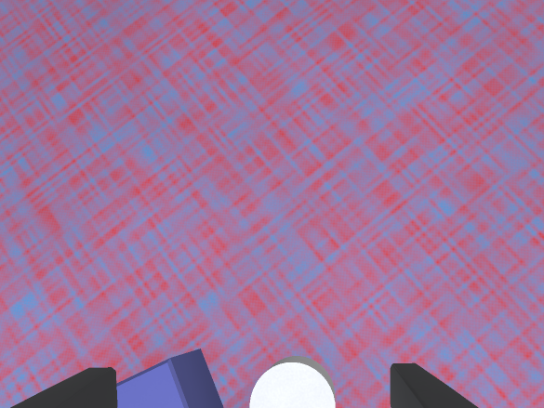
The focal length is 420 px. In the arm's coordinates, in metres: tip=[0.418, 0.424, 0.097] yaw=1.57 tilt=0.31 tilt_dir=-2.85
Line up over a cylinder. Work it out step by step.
Cylinder: pixel (293, 402)
Going straight down, the gripper lands at: (285, 354)
Gap right in the image ≈ 0.005 m
Gap up in the image ≈ -0.014 m
Image right, in the arm's axes = (cos(yaw), sin(yaw)) = (cos(1.57), sin(1.57)) = (0.001, 1.000)
Image up, in the arm's axes = (-sin(yaw), cos(yaw)) = (-1.000, 0.001)
Move = gap right × image right + gap up × image up = 0.005 × (0.001, 1.000) + (-0.014) × (-1.000, 0.001) = (0.014, 0.005) m
Target = tip + move = (0.418, 0.424) + (0.014, 0.005) = (0.432, 0.429) m
Length of the move = √(0.014² + 0.005²) = 0.015 m
Lined up to begin with (within 0.02 m)? 0.015 < 0.02, so yes
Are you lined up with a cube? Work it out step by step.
Cube: pixel (169, 405)
Going straight down, the gripper lands at: (285, 354)
Gap right in the image ≈ -0.035 m
Gap up in the image ≈ -0.013 m
Image right, in the arm's axes = (cos(yaw), sin(yaw)) = (cos(1.57), sin(1.57)) = (0.001, 1.000)
Image up, in the arm's axes = (-sin(yaw), cos(yaw)) = (-1.000, 0.001)
Move = gap right × image right + gap up × image up = -0.035 × (0.001, 1.000) + (-0.013) × (-1.000, 0.001) = (0.013, -0.035) m
Target = tip + move = (0.418, 0.424) + (0.013, -0.035) = (0.431, 0.389) m
Length of the move = √(0.013² + (-0.035)²) = 0.037 m
Lined up (within 0.02 m)? 0.037 ≥ 0.02, so no
